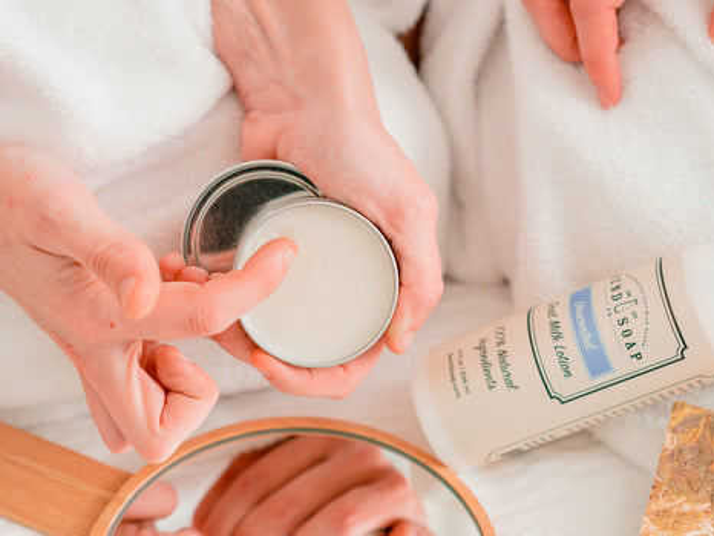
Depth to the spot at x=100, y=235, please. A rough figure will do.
About 39 cm
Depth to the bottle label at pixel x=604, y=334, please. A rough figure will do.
About 44 cm
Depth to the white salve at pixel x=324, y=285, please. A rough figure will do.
About 44 cm
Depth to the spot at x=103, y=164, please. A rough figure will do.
About 47 cm
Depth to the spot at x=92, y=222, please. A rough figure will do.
About 40 cm
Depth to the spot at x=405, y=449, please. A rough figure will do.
About 48 cm
